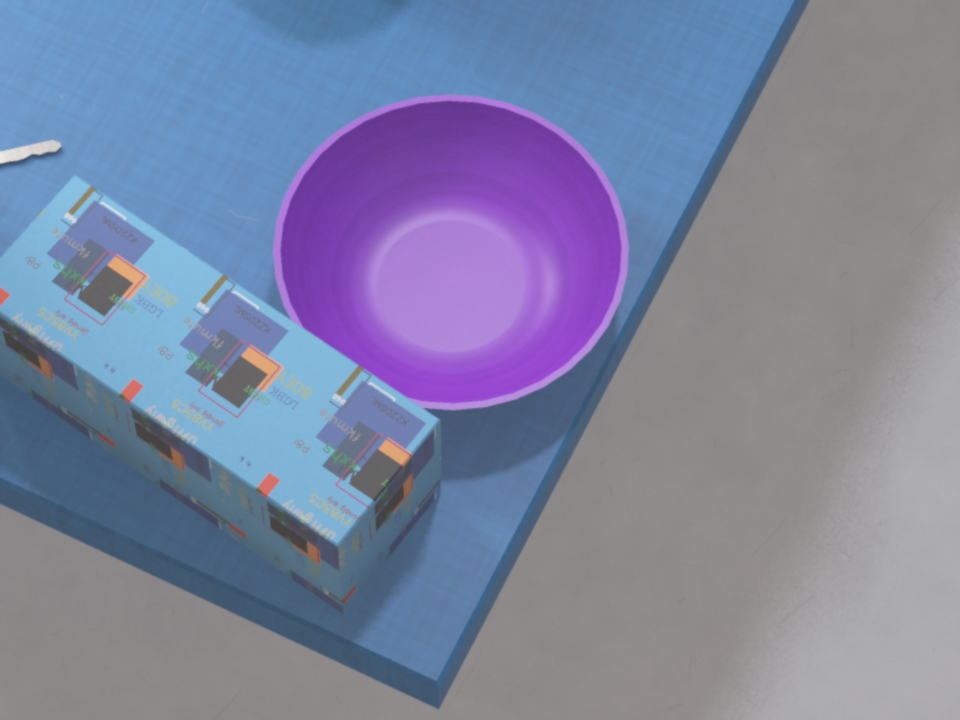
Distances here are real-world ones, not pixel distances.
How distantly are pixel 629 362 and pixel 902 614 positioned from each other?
252 mm

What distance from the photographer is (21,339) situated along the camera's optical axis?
134.8 cm

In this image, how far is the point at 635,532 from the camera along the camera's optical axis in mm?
2142

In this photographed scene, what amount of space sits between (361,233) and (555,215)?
8.6 cm

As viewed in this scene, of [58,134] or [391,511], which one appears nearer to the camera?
[391,511]

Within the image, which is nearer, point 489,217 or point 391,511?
point 391,511

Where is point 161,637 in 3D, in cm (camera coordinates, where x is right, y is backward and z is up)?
(-20.7, -210.6, -18.0)

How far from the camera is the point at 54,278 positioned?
1346mm

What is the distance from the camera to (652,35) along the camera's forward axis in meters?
1.488

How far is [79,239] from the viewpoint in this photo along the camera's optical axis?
1.354m

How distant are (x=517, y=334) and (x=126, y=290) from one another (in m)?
0.179

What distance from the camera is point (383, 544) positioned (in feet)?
4.444

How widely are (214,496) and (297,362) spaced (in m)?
0.068

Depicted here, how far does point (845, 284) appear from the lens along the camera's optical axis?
2.223 meters

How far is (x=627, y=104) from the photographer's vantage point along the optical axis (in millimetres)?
1472

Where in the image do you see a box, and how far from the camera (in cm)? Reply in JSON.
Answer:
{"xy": [214, 394], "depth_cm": 132.4}

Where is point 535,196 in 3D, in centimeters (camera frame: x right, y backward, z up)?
(2.5, -143.5, 7.2)

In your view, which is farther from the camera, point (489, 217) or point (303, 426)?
point (489, 217)
